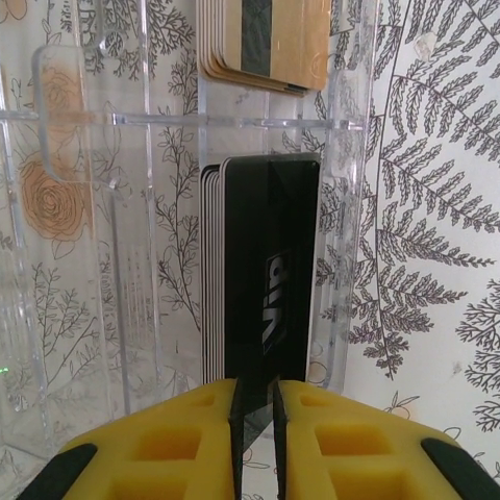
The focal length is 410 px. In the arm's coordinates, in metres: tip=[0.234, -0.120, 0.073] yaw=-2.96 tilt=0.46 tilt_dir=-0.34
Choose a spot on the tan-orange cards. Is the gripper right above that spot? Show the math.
Tan-orange cards: pixel (268, 42)
Spot straight below the gripper: (312, 322)
Error right in the picture ≈ -0.003 m
Error up in the picture ≈ 0.081 m
Picture right, in the arm's axes = (cos(yaw), sin(yaw)) = (cos(-2.96), sin(-2.96)) = (-0.984, -0.181)
Picture up, in the arm's axes = (-sin(yaw), cos(yaw)) = (0.181, -0.984)
Move = error right · picture right + error up · picture up = -0.003 · (-0.984, -0.181) + 0.081 · (0.181, -0.984) = (0.018, -0.079) m
Target = tip + move = (0.234, -0.120) + (0.018, -0.079) = (0.252, -0.199) m
Distance to move = √(0.018² + (-0.079)²) = 0.081 m
Lined up (within 0.02 m)? 0.081 ≥ 0.02, so no
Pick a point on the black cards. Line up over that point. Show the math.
Black cards: pixel (266, 281)
Spot straight below the gripper: (312, 322)
Error right in the picture ≈ -0.006 m
Error up in the picture ≈ 0.021 m
Picture right, in the arm's axes = (cos(yaw), sin(yaw)) = (cos(-2.96), sin(-2.96)) = (-0.984, -0.181)
Picture up, in the arm's axes = (-sin(yaw), cos(yaw)) = (0.181, -0.984)
Move = error right · picture right + error up · picture up = -0.006 · (-0.984, -0.181) + 0.021 · (0.181, -0.984) = (0.010, -0.020) m
Target = tip + move = (0.234, -0.120) + (0.010, -0.020) = (0.244, -0.140) m
Distance to move = √(0.010² + (-0.020)²) = 0.022 m
Already lined up (within 0.02 m)? 0.022 ≥ 0.02, so no
